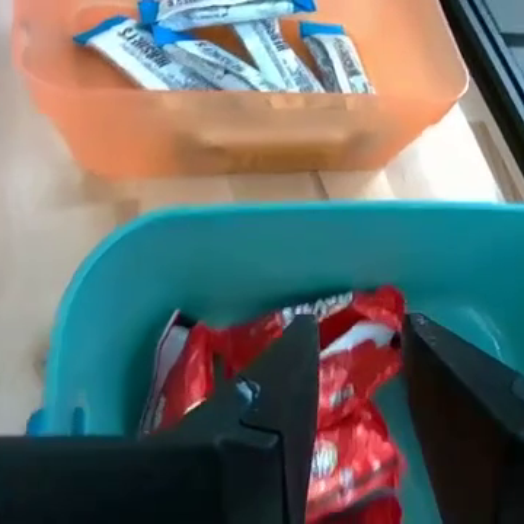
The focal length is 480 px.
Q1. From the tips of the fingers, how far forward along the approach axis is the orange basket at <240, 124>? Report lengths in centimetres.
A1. 11.0 cm or so.

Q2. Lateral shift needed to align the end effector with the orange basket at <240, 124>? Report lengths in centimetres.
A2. Roughly 4.7 cm to the left for the orange basket at <240, 124>.

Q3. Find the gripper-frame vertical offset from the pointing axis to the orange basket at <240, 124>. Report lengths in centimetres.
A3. The up/down offset of the orange basket at <240, 124> from the tool axis, in gripper coordinates, is 3.9 cm up.

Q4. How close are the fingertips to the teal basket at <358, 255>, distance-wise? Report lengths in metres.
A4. It measures 0.079 m.

